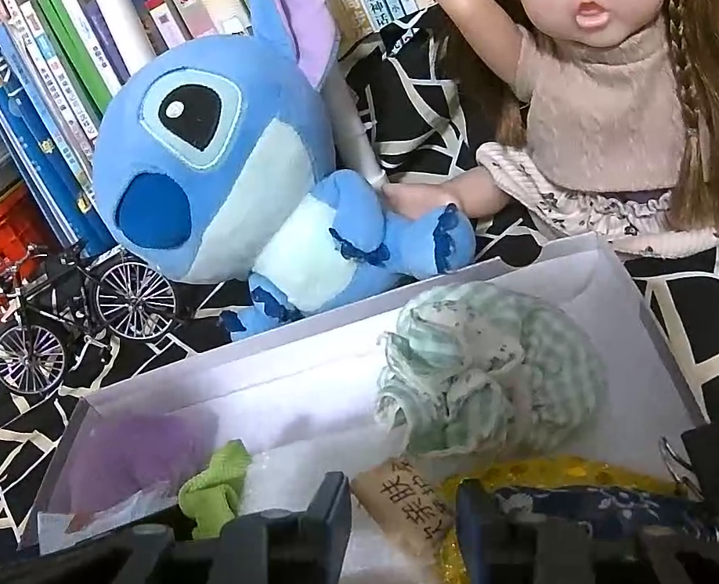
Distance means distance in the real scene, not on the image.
Q1. Measure the straight-line distance from pixel [339, 153] to pixel [322, 210].
A1. roughly 7.8 centimeters

Q2. Between pixel [625, 293] and pixel [265, 542], how far is it?
A2. roughly 19.1 centimeters

Q3. If you stretched a string from pixel [369, 62] straight to pixel [495, 567], how long would it be?
A3. roughly 32.0 centimeters

